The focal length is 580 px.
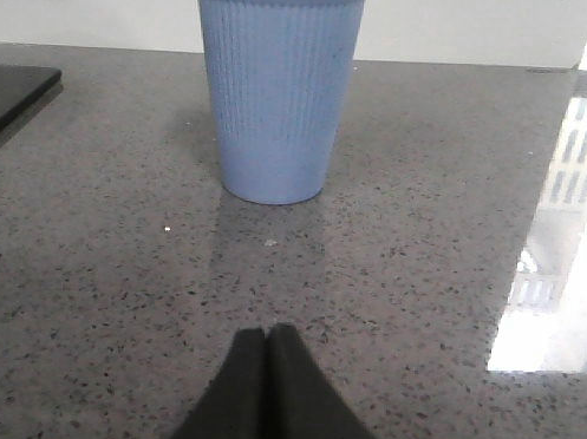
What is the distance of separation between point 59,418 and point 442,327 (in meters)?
0.140

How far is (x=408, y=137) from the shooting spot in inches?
15.72

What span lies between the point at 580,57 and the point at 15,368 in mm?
565

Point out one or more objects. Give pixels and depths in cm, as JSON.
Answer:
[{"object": "cup", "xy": [282, 85], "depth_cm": 25.8}]

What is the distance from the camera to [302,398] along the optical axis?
8.5 cm

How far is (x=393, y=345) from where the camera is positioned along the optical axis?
21.7 cm

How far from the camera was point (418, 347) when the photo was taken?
21.7 centimetres

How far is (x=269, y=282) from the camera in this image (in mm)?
243

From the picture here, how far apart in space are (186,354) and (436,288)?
0.360 ft

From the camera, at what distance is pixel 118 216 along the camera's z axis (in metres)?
0.281

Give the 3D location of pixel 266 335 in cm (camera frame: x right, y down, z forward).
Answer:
(-0.5, 2.2, 10.8)

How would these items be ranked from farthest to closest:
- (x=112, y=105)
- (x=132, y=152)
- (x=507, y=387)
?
1. (x=112, y=105)
2. (x=132, y=152)
3. (x=507, y=387)

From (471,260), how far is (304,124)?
99 millimetres

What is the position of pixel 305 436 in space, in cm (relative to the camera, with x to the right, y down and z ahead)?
(0.1, 2.8, 7.6)

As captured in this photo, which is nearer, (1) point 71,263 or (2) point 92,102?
(1) point 71,263

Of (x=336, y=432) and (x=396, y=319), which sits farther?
(x=396, y=319)

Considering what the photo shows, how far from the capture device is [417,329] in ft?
0.740

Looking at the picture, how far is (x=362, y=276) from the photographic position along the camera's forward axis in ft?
0.827
